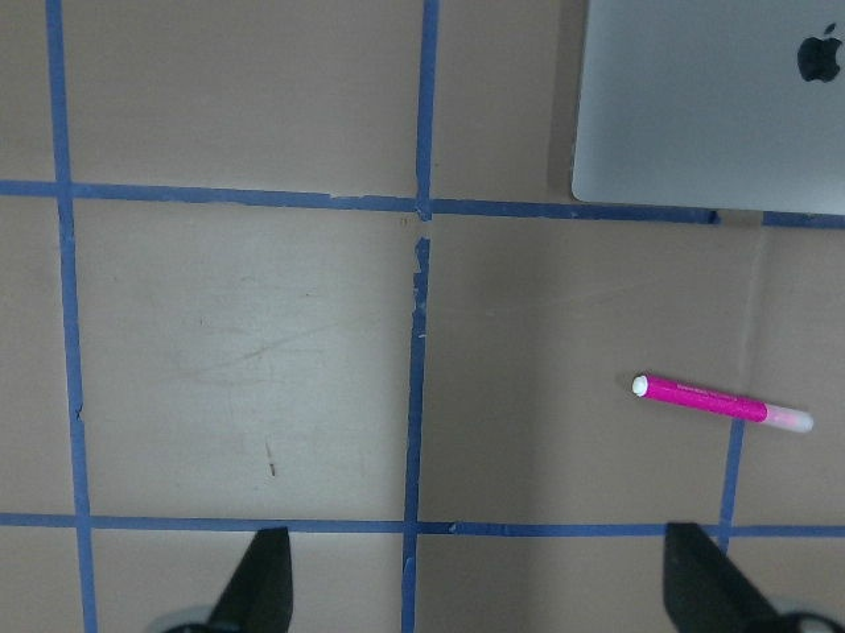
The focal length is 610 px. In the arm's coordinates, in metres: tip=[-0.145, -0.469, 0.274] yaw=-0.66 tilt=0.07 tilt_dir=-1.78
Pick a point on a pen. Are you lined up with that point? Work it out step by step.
Pen: at (722, 402)
Going straight down, the gripper lands at: (430, 333)
Gap right in the picture ≈ 0.210 m
Gap up in the picture ≈ -0.054 m
Picture right, in the arm's axes = (cos(yaw), sin(yaw)) = (cos(-0.66), sin(-0.66)) = (0.790, -0.613)
Picture up, in the arm's axes = (-sin(yaw), cos(yaw)) = (0.613, 0.790)
Move = gap right × picture right + gap up × picture up = 0.210 × (0.790, -0.613) + (-0.054) × (0.613, 0.790) = (0.133, -0.171) m
Goal = tip + move = (-0.145, -0.469) + (0.133, -0.171) = (-0.012, -0.640) m
Length of the move = √(0.133² + (-0.171)²) = 0.217 m
Lined up (within 0.02 m)? 0.217 ≥ 0.02, so no
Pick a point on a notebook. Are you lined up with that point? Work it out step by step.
Notebook: at (713, 107)
Going straight down, the gripper lands at: (430, 333)
Gap right in the picture ≈ 0.188 m
Gap up in the picture ≈ 0.151 m
Picture right, in the arm's axes = (cos(yaw), sin(yaw)) = (cos(-0.66), sin(-0.66)) = (0.790, -0.613)
Picture up, in the arm's axes = (-sin(yaw), cos(yaw)) = (0.613, 0.790)
Move = gap right × picture right + gap up × picture up = 0.188 × (0.790, -0.613) + 0.151 × (0.613, 0.790) = (0.241, 0.004) m
Goal = tip + move = (-0.145, -0.469) + (0.241, 0.004) = (0.096, -0.465) m
Length of the move = √(0.241² + 0.004²) = 0.241 m
Lined up (within 0.02 m)? 0.241 ≥ 0.02, so no
